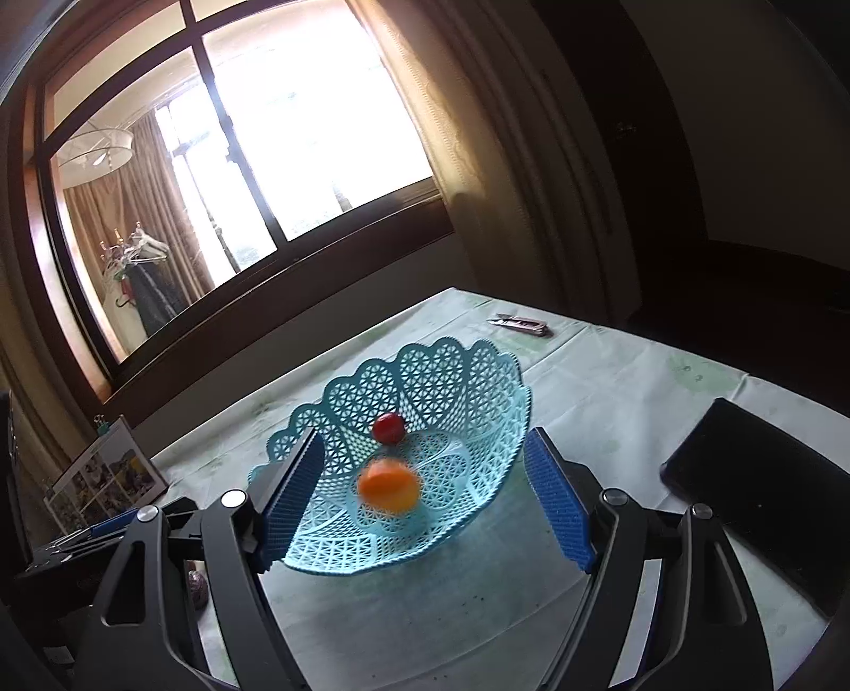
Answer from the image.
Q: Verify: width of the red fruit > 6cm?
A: no
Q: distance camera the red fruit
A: 26.2cm
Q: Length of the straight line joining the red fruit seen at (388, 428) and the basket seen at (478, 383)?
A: 8.2cm
